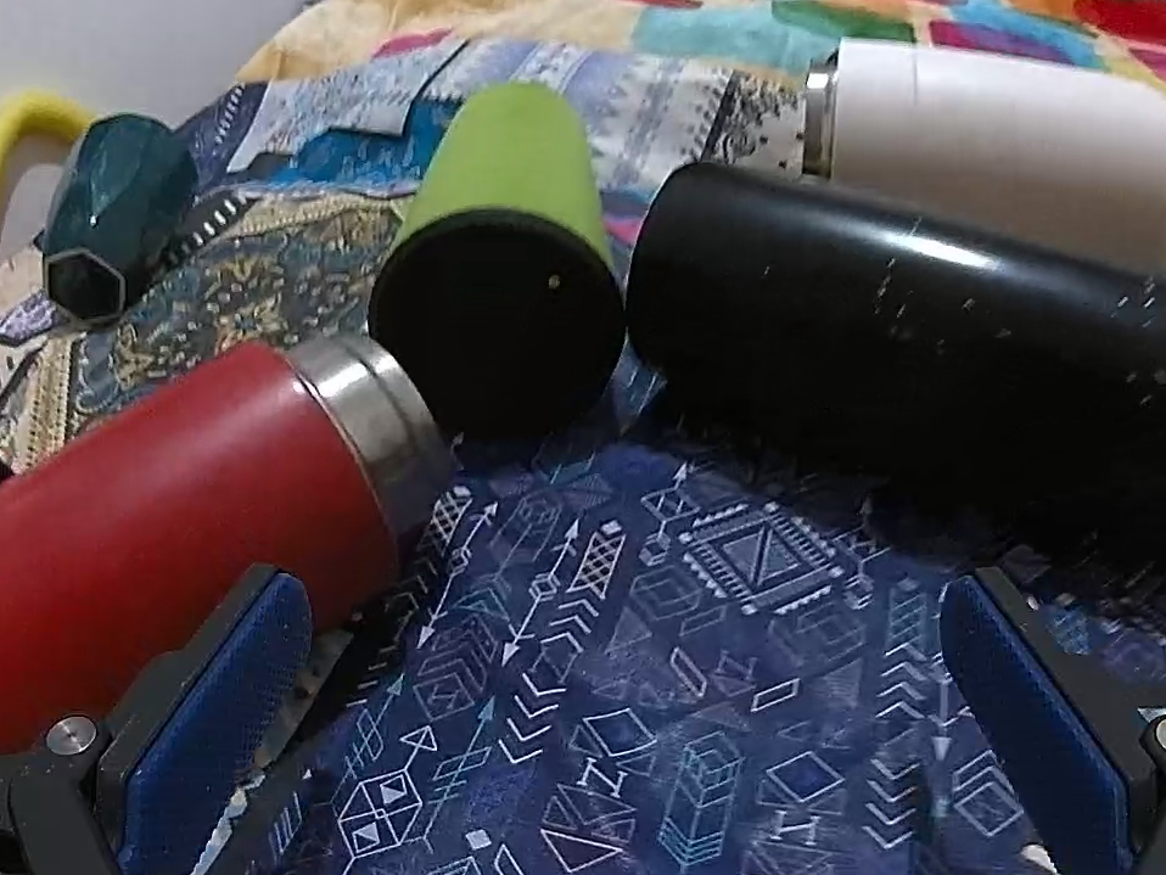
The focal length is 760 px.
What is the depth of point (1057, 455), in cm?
14.2
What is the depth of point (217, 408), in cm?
12.4
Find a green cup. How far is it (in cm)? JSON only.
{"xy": [498, 304], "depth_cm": 18.0}
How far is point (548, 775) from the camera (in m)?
0.120
